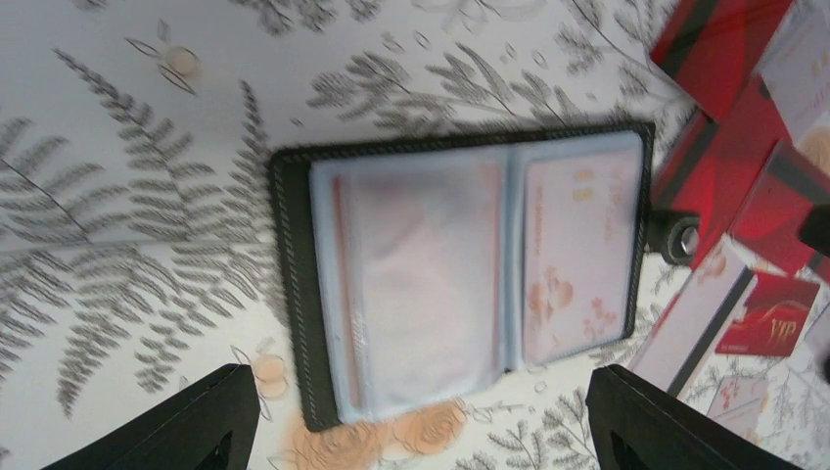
Input: How far would the fingers have to move in a straight line to touch the black card holder at pixel [292, 161]?
Output: 7.7cm
Input: How far would the fingers have to move in a straight line to touch the pale pink VIP card at pixel [583, 188]?
Output: 10.9cm
